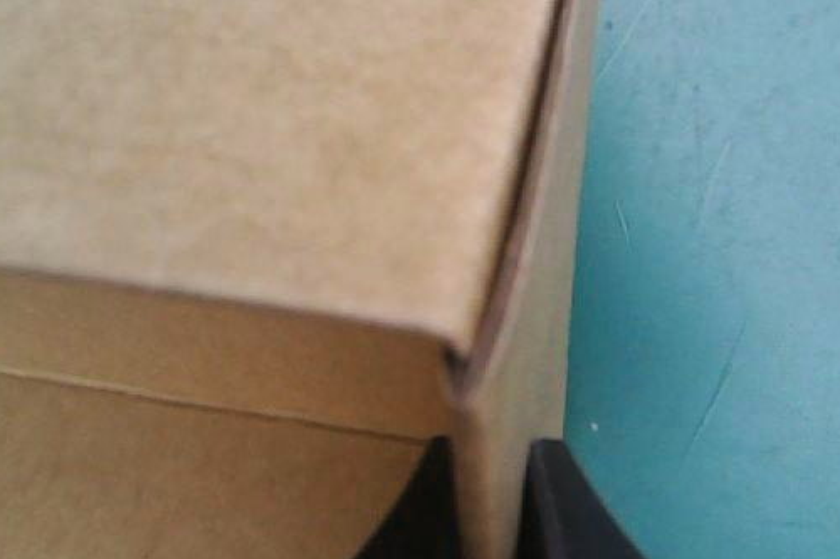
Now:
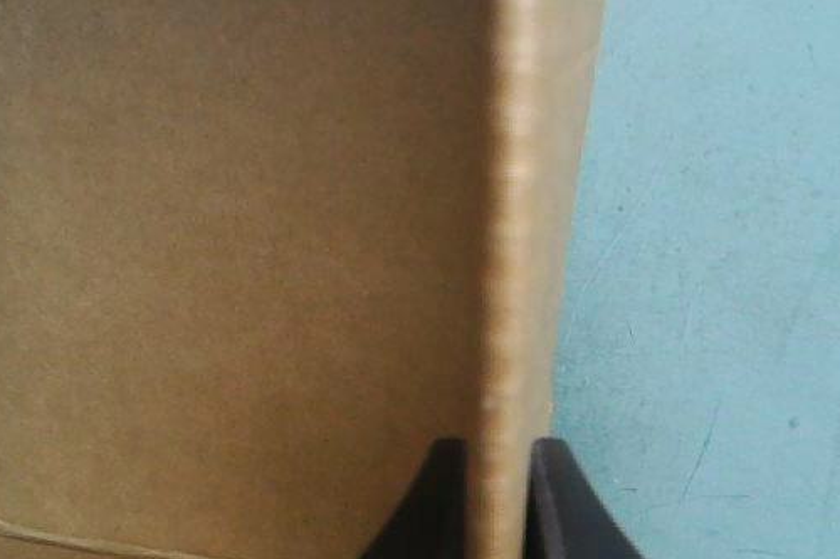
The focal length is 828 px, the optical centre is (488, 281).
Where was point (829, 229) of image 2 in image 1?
out of view
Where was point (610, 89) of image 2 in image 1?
out of view
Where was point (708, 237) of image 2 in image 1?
[704, 52]
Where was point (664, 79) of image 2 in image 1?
out of view
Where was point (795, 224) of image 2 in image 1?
out of view
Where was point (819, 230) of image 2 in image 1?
out of view
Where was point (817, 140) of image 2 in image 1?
out of view
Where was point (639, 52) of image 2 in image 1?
out of view
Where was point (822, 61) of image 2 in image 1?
out of view
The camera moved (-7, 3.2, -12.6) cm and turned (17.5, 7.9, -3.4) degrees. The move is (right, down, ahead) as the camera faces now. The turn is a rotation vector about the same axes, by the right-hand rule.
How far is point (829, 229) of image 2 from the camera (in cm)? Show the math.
Same point in image 1: out of view, so can't triangulate
Depth ≈ 37.0 cm
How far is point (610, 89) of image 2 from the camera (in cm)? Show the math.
Same point in image 1: out of view, so can't triangulate
Depth ≈ 38.5 cm
